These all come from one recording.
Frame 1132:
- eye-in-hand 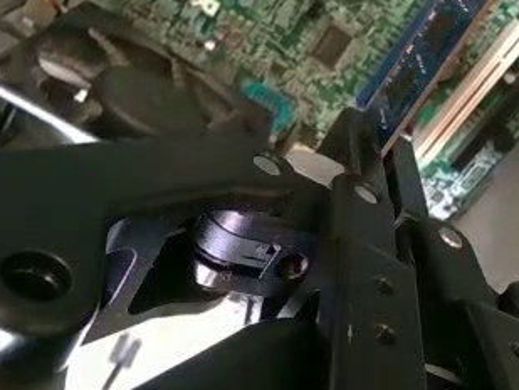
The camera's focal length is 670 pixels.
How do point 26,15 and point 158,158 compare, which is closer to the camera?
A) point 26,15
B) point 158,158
B
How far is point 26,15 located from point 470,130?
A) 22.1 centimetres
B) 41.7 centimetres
A
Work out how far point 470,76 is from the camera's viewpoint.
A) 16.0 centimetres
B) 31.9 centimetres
B
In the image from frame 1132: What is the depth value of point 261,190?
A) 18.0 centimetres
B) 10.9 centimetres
B
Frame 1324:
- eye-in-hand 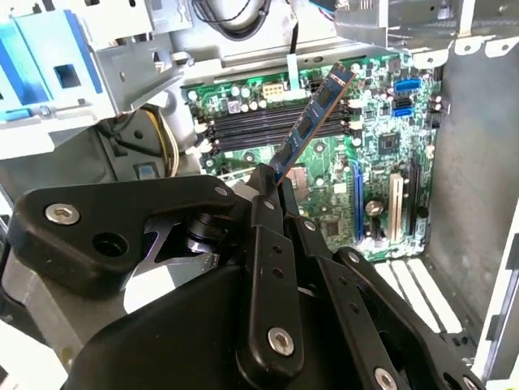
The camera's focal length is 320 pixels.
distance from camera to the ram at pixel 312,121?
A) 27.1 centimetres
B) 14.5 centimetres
B
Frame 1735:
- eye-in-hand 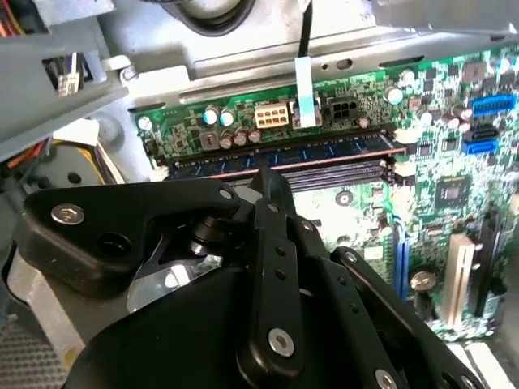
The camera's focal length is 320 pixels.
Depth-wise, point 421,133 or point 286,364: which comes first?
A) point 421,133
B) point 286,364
B
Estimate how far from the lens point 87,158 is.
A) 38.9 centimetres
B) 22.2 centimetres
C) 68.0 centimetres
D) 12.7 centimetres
B
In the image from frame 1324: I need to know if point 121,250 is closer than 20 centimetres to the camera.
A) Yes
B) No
A
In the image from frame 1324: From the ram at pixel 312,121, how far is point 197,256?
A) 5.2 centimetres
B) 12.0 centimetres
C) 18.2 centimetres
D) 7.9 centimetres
D
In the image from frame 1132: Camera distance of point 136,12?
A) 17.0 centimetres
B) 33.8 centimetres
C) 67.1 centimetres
B
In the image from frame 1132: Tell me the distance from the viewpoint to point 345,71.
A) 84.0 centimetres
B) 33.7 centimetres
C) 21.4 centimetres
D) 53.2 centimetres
B
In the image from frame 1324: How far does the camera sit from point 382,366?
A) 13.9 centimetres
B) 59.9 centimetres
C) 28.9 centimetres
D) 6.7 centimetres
D
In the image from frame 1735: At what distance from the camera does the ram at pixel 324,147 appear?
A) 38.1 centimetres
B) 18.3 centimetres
B
